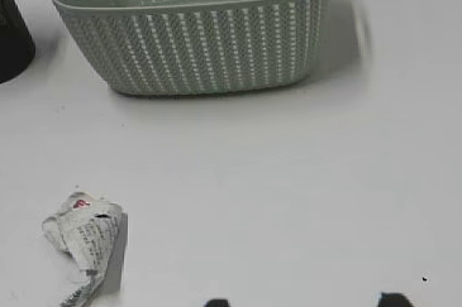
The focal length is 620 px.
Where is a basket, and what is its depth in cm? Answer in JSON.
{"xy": [209, 12], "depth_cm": 42.0}
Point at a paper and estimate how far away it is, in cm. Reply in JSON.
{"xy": [84, 246], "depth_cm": 37.9}
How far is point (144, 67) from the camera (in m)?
0.47
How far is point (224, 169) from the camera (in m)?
0.45
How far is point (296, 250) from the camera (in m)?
0.40
